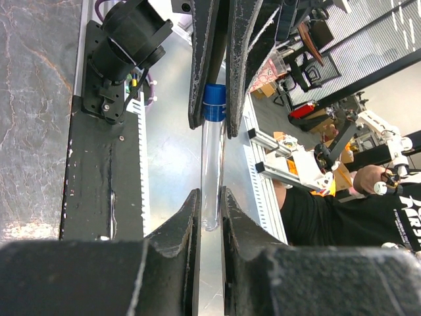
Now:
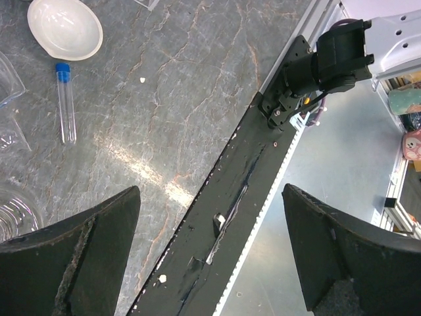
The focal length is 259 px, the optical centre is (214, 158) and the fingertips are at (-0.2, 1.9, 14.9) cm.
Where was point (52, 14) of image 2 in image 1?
out of view
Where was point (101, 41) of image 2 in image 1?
out of view
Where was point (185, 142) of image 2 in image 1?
[8, 190]
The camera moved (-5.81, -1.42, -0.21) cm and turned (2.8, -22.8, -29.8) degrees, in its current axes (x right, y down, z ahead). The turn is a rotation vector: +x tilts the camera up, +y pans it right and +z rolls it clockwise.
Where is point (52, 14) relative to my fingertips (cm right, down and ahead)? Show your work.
In image 1: out of view, so can't triangulate
Depth ≈ 25.2 cm
Right of the camera ≈ -16.0 cm
Down from the camera ≈ -14.3 cm
From the fingertips = (right, down, depth) − fingertips = (-16.0, -14.3, 25.2) − (-0.2, 1.9, 14.9) = (-15.8, -16.2, 10.3) cm
Is that point where the fingertips would close? no
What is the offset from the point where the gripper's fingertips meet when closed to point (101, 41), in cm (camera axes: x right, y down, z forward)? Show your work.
In image 1: out of view, so can't triangulate
Depth ≈ 27.3 cm
Right of the camera ≈ -12.0 cm
Down from the camera ≈ -12.6 cm
From the fingertips = (right, down, depth) − fingertips = (-12.0, -12.6, 27.3) − (-0.2, 1.9, 14.9) = (-11.8, -14.5, 12.4) cm
Is that point where the fingertips would close? no
